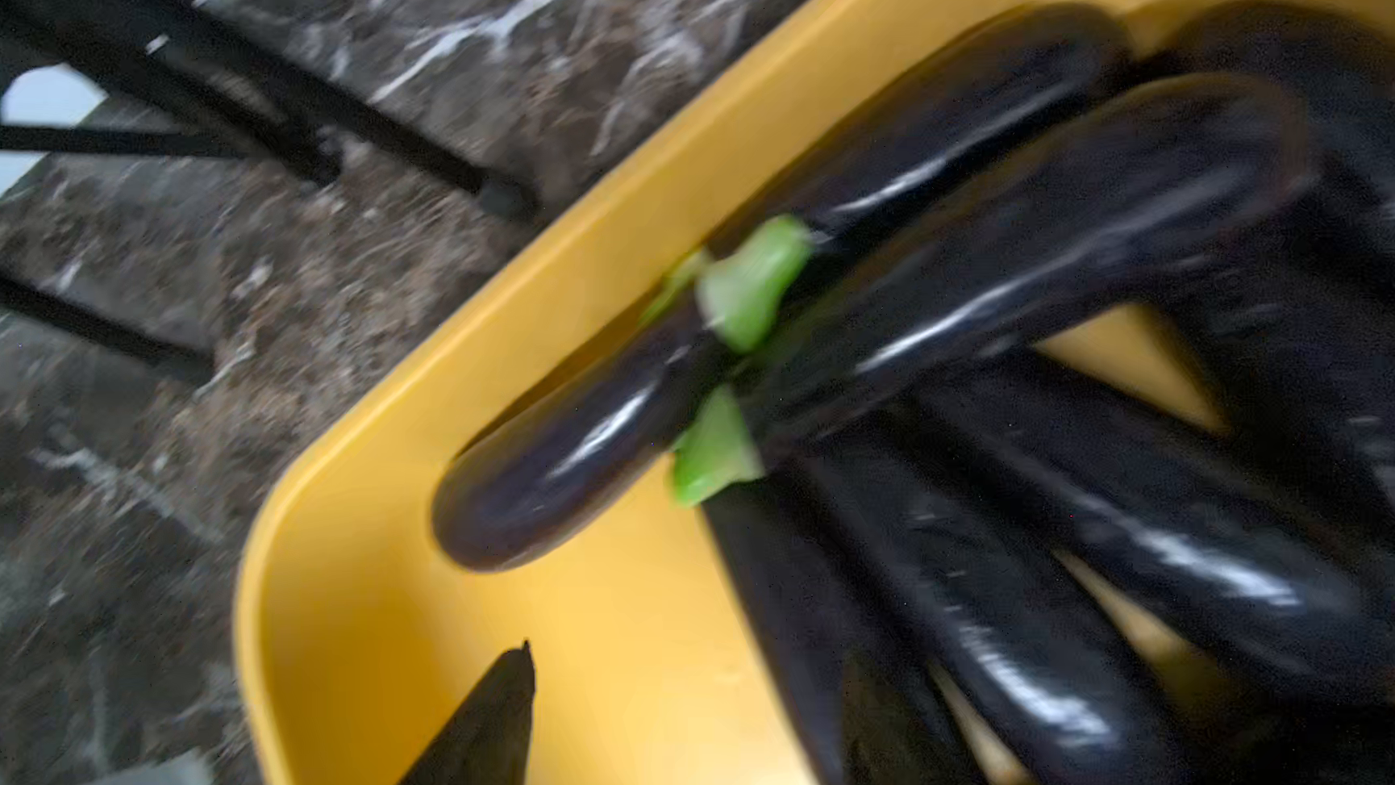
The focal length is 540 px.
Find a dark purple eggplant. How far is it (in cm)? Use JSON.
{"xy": [1115, 482], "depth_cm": 12.8}
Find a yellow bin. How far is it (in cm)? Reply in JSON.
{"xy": [368, 629], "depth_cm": 19.4}
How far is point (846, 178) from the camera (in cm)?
15.1
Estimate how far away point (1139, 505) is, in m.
0.126
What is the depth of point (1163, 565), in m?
0.123
